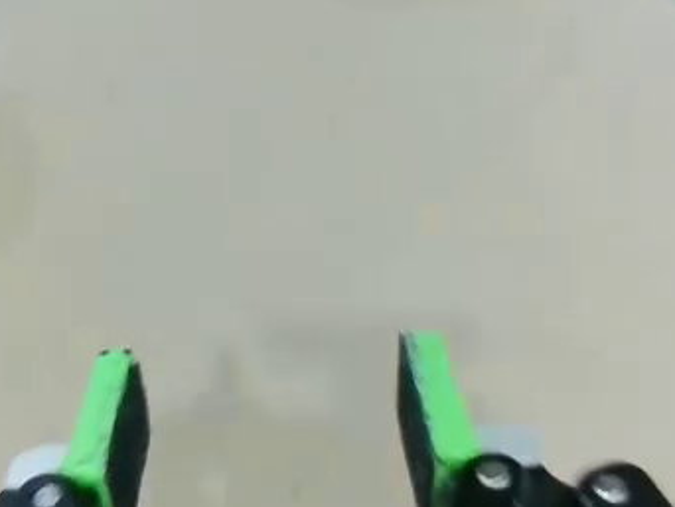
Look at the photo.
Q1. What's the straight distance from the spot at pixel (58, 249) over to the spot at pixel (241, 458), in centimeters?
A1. ~11.5 centimeters

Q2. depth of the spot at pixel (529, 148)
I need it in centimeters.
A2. ~30.4 centimeters

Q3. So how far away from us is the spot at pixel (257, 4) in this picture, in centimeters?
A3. ~31.0 centimeters

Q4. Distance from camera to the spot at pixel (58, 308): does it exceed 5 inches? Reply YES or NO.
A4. YES

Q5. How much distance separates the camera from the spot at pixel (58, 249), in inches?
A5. ~11.2 inches

